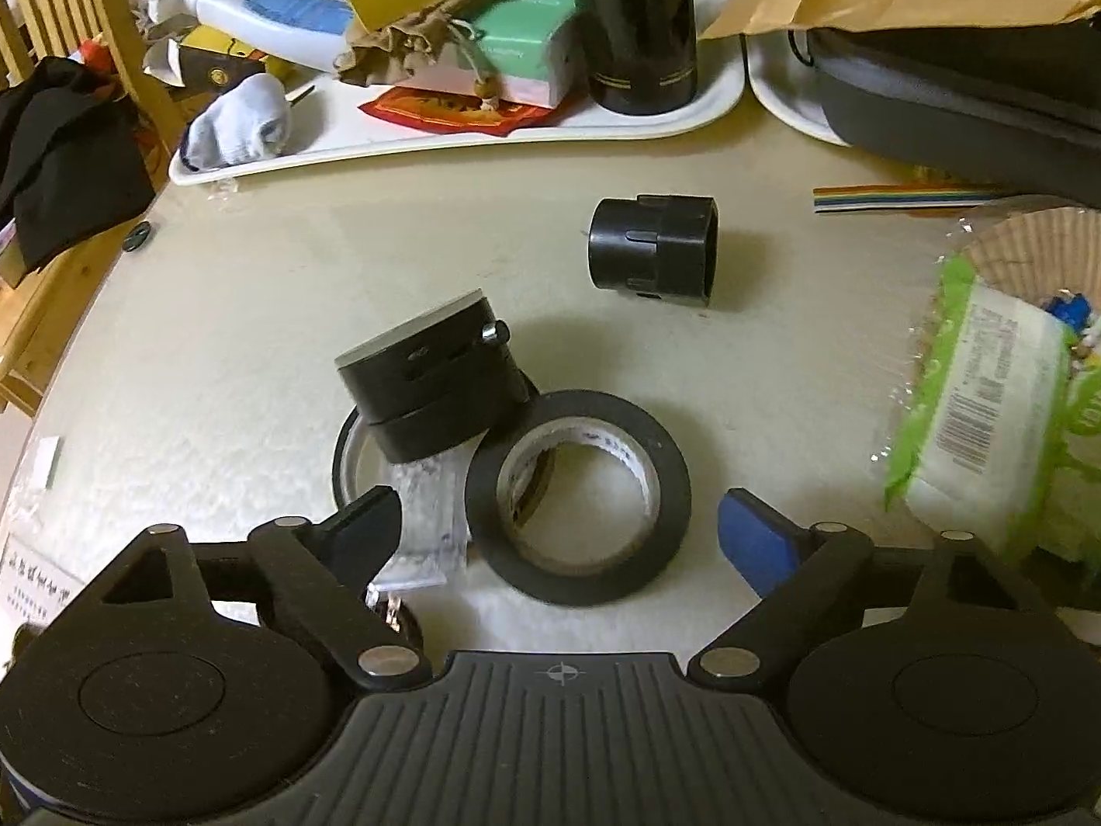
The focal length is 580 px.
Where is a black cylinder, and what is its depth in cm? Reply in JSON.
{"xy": [431, 383], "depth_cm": 18.4}
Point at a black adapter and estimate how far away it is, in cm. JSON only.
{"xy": [654, 255], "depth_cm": 21.4}
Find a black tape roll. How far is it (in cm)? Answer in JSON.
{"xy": [645, 438], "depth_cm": 18.9}
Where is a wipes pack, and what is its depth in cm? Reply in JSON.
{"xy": [987, 406], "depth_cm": 15.0}
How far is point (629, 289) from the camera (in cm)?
24.8
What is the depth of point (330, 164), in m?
0.345
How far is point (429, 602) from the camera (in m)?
0.195
